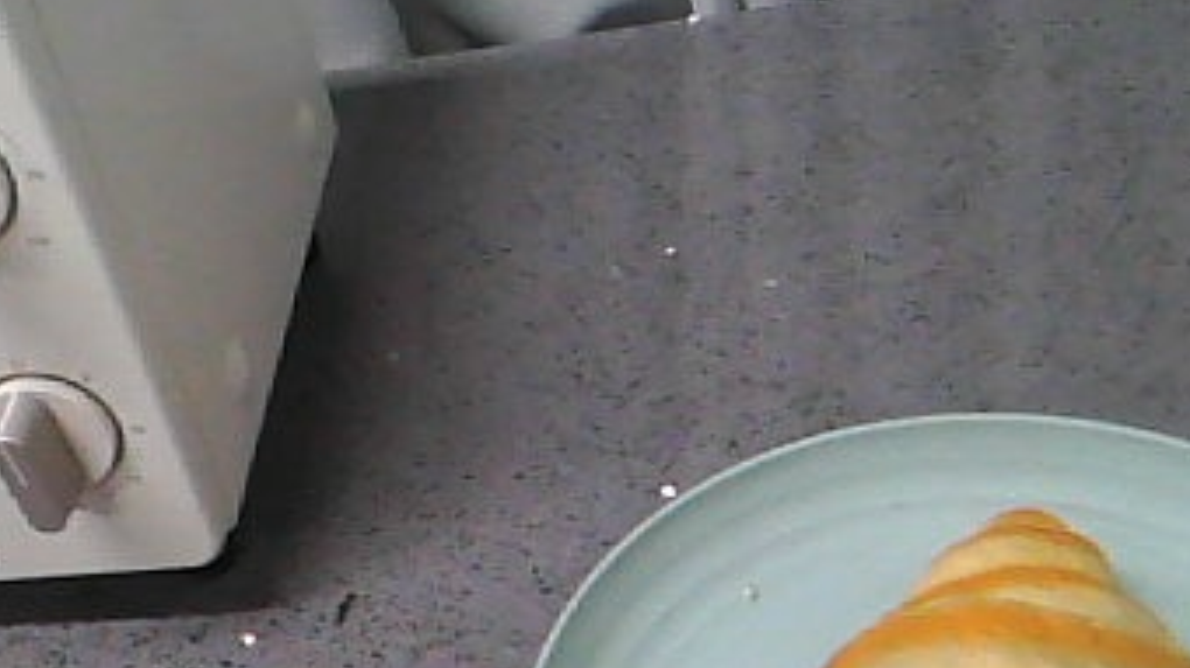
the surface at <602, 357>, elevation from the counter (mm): 0
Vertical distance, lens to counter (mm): 328
